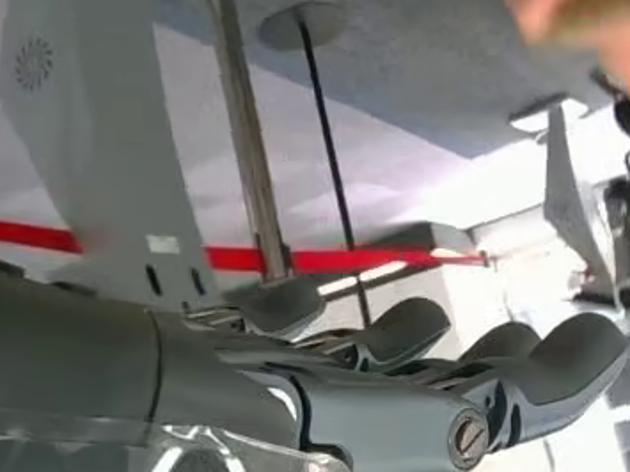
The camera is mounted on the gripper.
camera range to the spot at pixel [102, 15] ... 1.3 metres
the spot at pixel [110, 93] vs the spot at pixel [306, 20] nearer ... the spot at pixel [110, 93]
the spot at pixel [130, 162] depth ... 1.3 metres
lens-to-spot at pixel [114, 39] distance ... 1.3 metres
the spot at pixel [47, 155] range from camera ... 1.3 metres
